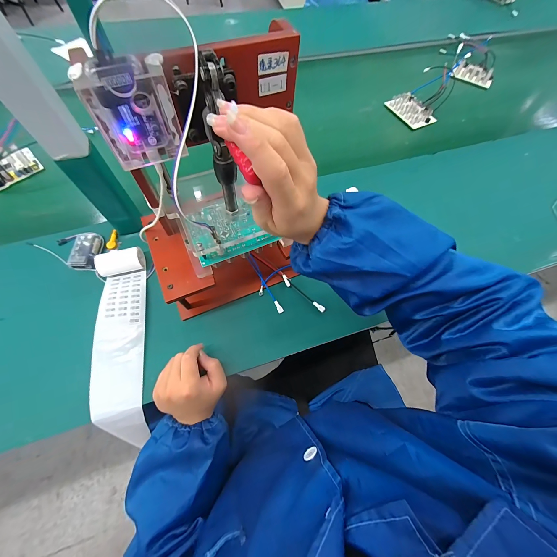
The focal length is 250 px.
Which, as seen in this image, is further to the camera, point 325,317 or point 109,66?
point 325,317

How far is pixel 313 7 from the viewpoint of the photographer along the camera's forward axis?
126.7cm

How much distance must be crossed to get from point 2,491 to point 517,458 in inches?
59.75

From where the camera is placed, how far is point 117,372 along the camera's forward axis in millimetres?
365

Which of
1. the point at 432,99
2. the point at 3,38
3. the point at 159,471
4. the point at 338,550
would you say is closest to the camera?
the point at 338,550

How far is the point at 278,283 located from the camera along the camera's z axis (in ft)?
1.482

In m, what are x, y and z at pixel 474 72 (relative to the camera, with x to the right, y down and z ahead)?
(0.605, -0.637, 0.771)

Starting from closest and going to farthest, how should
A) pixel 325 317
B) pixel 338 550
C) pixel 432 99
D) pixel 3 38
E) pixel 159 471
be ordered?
pixel 338 550
pixel 3 38
pixel 159 471
pixel 325 317
pixel 432 99

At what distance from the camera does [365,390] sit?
501mm

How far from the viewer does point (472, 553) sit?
0.493 feet

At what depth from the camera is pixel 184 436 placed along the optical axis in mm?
333

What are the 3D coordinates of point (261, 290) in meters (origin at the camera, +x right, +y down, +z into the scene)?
(-0.031, 0.020, 0.442)

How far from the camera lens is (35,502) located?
880 millimetres

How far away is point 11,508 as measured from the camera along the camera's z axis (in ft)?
2.877

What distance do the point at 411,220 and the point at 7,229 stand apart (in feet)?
2.637

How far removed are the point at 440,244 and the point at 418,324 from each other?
0.109 metres

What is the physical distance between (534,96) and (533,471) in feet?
6.302

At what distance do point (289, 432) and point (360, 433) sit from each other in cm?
12.9

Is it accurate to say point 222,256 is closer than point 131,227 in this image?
Yes

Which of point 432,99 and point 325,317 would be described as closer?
point 325,317

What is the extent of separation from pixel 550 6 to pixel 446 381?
1527 millimetres

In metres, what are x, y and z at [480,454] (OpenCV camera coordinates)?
(0.183, 0.159, 0.226)

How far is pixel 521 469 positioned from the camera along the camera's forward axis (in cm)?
19.8
